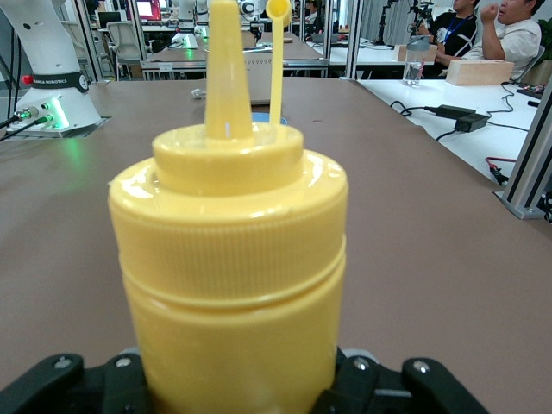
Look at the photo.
### I'd like to know the distance between the point at <393, 391> and the point at <323, 320>. Measure in millimeters. A rough figure will do. Answer in JSON.
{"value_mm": 39}

### What's the distance to the point at <393, 391> from the camera position in millimeters? A rough figure will do. Answer in JSON.
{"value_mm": 98}

### The point at <56, 357> to the point at <423, 370>, how far in millimeters? A rough figure will do. Answer in JSON.
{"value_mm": 111}

### Which is at less depth: the point at <74, 136> or the point at <271, 203>? Answer in JSON.
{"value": "point at <271, 203>"}

### At what distance from the camera does the point at <34, 305> appear in millimeters? A rough figure will do. Answer in JSON.
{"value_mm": 389}

### Estimate how far from the lens the point at <323, 320> is. Measure in millimeters. A rough figure will do. Answer in JSON.
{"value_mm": 82}

